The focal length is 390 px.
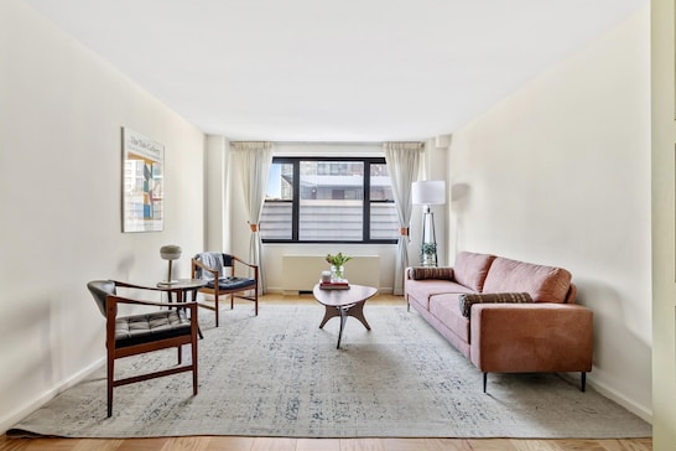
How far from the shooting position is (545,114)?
3.42m

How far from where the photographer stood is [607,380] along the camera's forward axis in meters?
2.67

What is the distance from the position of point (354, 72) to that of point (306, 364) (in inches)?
98.1

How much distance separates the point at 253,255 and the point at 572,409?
476cm

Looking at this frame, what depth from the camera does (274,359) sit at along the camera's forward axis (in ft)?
10.8

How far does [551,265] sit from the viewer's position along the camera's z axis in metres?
3.32

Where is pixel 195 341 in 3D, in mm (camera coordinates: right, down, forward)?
(-967, 782, 2579)

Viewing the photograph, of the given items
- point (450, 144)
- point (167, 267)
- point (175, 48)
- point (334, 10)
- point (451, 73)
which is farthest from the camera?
point (450, 144)

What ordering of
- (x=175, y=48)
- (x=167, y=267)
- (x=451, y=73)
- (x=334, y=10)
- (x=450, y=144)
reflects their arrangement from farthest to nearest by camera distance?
(x=450, y=144) > (x=167, y=267) > (x=451, y=73) > (x=175, y=48) > (x=334, y=10)

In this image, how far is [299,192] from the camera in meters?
6.53

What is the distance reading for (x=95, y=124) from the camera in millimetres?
3053

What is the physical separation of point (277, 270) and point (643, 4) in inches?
211

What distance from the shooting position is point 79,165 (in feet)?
9.34

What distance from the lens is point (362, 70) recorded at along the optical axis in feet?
10.7

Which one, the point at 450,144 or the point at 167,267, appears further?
the point at 450,144

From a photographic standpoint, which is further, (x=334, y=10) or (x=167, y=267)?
(x=167, y=267)

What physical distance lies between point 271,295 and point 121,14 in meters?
4.49

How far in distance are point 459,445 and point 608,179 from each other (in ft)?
6.57

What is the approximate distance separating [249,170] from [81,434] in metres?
4.62

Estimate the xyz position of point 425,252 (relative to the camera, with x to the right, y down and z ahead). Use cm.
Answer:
(129, 40, 577)

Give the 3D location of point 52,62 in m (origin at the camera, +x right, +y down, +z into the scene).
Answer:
(-1.91, -1.09, 2.55)

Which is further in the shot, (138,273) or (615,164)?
(138,273)

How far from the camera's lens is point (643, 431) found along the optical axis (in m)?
2.23
